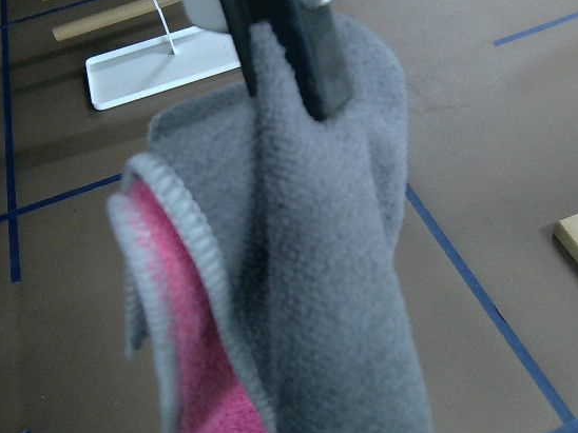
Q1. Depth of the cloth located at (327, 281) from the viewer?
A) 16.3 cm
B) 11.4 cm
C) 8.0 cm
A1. B)

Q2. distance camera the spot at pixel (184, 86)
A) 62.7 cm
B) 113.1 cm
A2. A)

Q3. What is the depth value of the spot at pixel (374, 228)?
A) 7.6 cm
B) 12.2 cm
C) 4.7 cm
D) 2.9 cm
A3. B)

